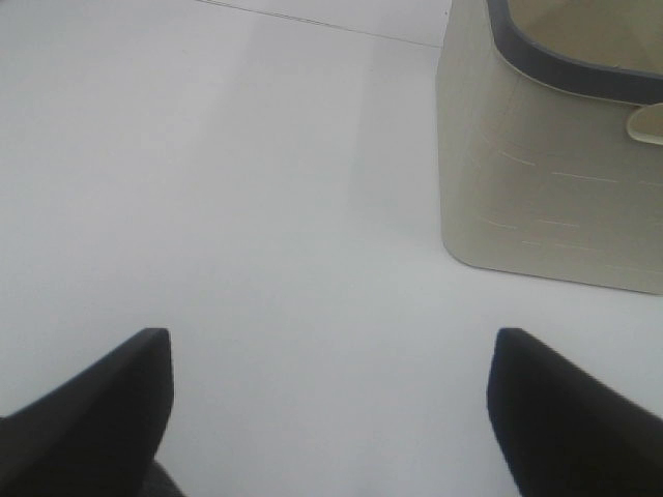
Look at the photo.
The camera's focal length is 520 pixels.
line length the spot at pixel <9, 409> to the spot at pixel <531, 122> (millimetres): 369
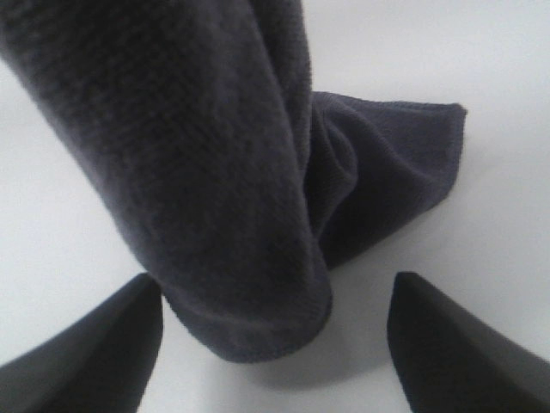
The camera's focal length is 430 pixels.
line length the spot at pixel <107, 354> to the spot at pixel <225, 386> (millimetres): 53
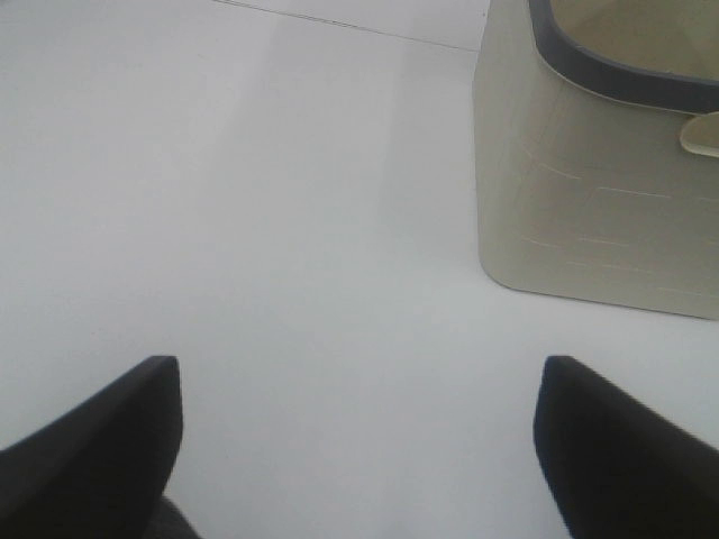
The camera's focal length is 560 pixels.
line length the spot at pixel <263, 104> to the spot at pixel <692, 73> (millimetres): 398
